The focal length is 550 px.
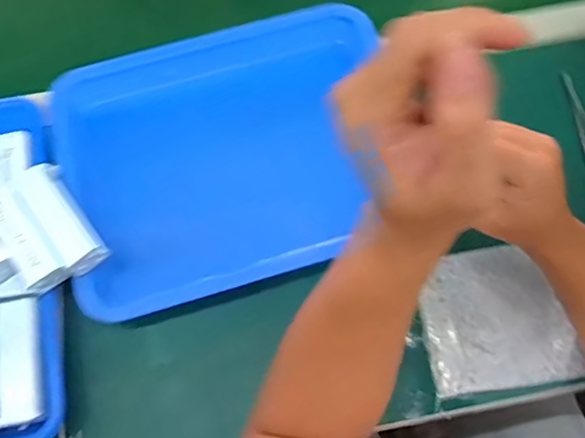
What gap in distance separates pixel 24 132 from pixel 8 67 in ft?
2.680

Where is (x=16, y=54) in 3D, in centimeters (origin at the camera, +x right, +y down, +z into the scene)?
(-60.0, -36.0, 124.8)

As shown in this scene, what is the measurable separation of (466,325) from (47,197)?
38.9 cm

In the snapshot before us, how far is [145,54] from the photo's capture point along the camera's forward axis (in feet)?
1.871

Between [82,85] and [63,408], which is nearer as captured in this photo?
[63,408]

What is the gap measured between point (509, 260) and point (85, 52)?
1.140m

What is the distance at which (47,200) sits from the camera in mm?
505

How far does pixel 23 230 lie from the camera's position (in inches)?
19.15

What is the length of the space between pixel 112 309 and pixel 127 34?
99.0cm

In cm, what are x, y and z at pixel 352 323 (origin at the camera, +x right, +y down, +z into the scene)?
(3.6, 6.2, 32.4)

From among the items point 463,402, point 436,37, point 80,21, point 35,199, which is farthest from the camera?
point 80,21

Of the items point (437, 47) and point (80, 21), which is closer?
point (437, 47)

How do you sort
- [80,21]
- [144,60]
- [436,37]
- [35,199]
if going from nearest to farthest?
[436,37]
[35,199]
[144,60]
[80,21]

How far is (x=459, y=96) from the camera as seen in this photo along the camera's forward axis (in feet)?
0.634

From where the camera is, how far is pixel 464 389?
46.1 centimetres

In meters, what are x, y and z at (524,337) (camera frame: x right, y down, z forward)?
(0.203, 0.104, 0.467)

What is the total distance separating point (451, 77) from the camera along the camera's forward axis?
7.54 inches

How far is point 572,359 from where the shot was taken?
0.458m

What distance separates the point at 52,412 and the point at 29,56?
1022mm

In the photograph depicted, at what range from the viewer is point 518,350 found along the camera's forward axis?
46.4 centimetres

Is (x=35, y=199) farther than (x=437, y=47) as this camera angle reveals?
Yes

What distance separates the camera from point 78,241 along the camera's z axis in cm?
48.7

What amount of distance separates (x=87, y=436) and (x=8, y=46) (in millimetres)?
1041
